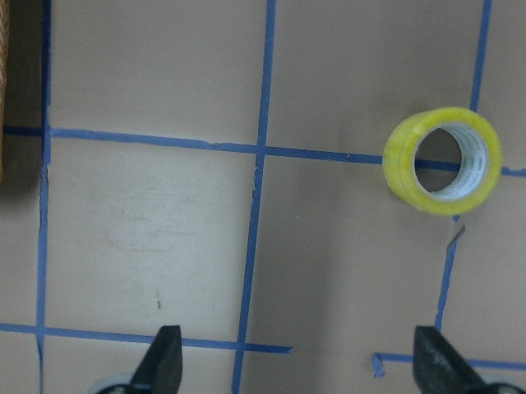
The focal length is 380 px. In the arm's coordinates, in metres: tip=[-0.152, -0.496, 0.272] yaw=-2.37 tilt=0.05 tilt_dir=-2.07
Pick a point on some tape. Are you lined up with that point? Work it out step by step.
Tape: at (475, 137)
Where the gripper would land: (265, 223)
Offset right in the picture ≈ 0.226 m
Offset up in the picture ≈ 0.094 m
Picture right, in the arm's axes = (cos(yaw), sin(yaw)) = (cos(-2.37), sin(-2.37)) = (-0.717, -0.697)
Picture up, in the arm's axes = (-sin(yaw), cos(yaw)) = (0.697, -0.717)
Move = offset right × picture right + offset up × picture up = 0.226 × (-0.717, -0.697) + 0.094 × (0.697, -0.717) = (-0.097, -0.225) m
Target = tip + move = (-0.152, -0.496) + (-0.097, -0.225) = (-0.249, -0.721) m
Length of the move = √((-0.097)² + (-0.225)²) = 0.245 m
Lined up (within 0.02 m)? 0.245 ≥ 0.02, so no
